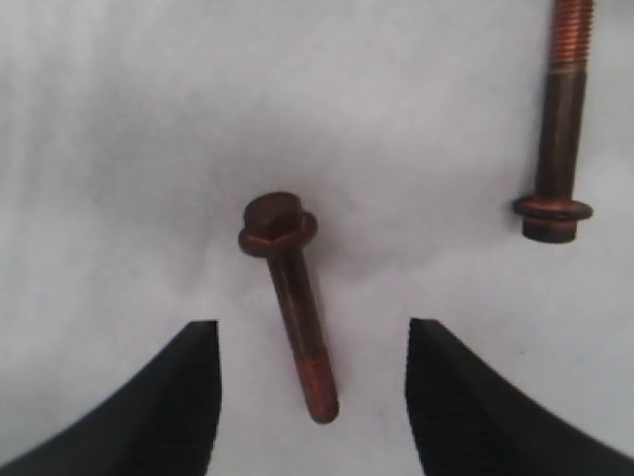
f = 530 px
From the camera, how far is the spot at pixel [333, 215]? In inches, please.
It's 5.8 inches away.

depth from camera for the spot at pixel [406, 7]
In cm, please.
13.0 centimetres or so.

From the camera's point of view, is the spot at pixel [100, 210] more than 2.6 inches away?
yes

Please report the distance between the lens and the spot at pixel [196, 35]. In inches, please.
Maybe 4.8 inches.

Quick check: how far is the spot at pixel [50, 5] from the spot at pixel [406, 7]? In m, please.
Roughly 0.081 metres in a straight line.

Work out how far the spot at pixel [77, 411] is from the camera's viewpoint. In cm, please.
Close to 15.4 centimetres.

